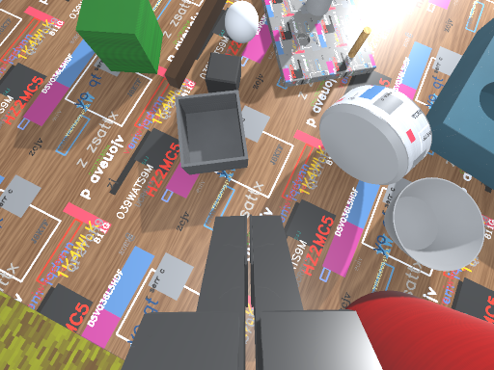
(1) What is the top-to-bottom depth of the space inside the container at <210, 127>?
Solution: about 2.8 cm
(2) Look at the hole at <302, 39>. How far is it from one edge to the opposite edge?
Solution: about 1.7 cm
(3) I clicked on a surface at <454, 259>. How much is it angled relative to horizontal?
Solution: about 70°
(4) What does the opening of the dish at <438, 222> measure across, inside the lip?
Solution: about 7.8 cm
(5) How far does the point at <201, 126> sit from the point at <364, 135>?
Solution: about 15.6 cm
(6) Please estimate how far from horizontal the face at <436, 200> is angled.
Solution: about 64°
